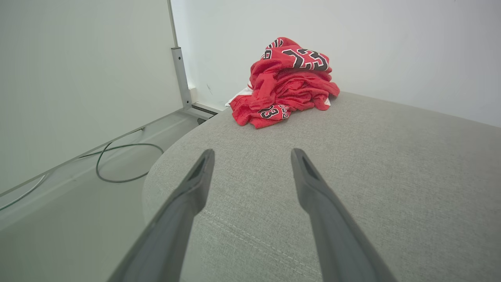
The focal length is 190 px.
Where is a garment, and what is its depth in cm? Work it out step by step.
Pixel: (291, 85)
Edge pixels: (269, 44), (289, 115)
Span in pixels = √((289 − 269)² + (115 − 44)²) = 74 px
Physical span ≈ 15.6 cm
Distance = focal length × physical span ÷ span in pixels = 190 × 15.6 ÷ 74 = 40.1 cm
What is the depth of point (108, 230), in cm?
52.7
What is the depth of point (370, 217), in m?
0.211
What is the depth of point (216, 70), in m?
0.907
